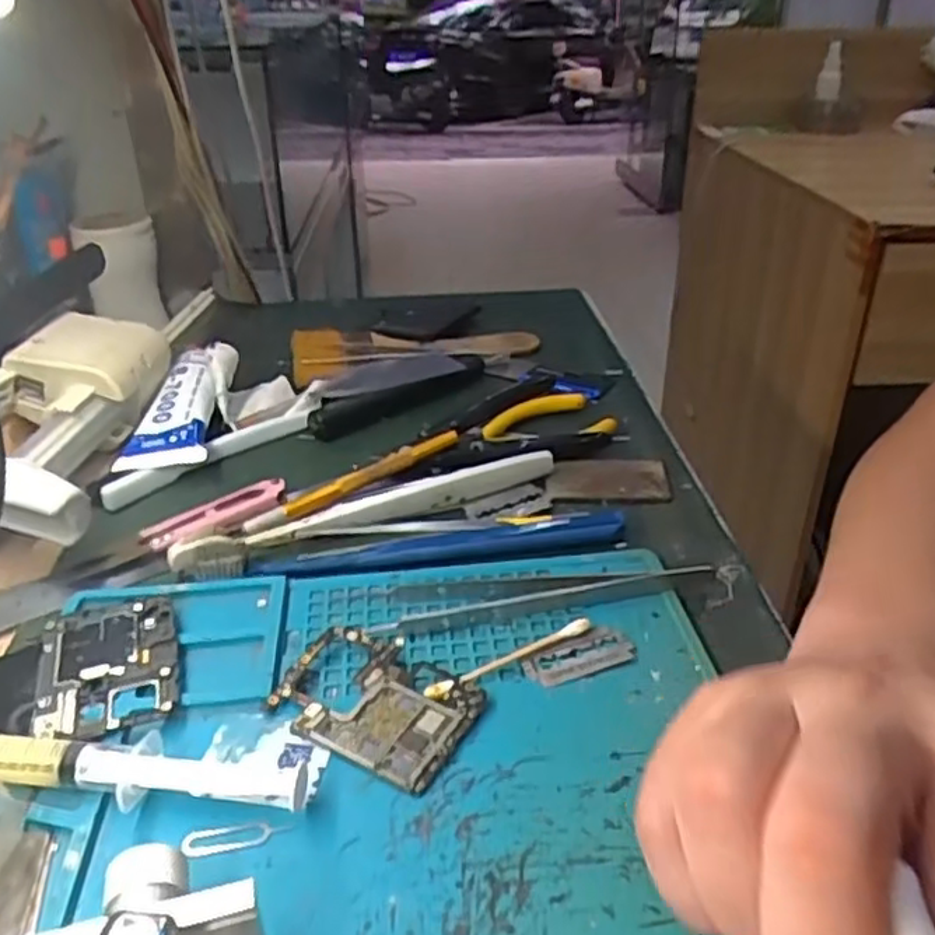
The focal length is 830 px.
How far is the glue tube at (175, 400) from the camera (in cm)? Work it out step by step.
Edges: (230, 344), (154, 469)
True size: about 8.1 cm
Size in pixels = sqrt((230 - 154)^2 + (469 - 344)^2) = 146 px
Distance = focal length * true size / size in pixels = 830 * 8.1 / 146 = 46.0 cm
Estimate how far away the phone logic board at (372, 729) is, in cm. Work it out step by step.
Edges: (299, 656), (454, 751)
True size: about 6.3 cm
Size in pixels = sqrt((454 - 299)^2 + (751 - 656)^2) = 182 px
Distance = focal length * true size / size in pixels = 830 * 6.3 / 182 = 28.7 cm
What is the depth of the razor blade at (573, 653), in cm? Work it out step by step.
Edges: (526, 675), (629, 639)
True size: about 4.0 cm
Size in pixels = sqrt((629 - 526)^2 + (675 - 639)^2) = 109 px
Distance = focal length * true size / size in pixels = 830 * 4.0 / 109 = 30.5 cm
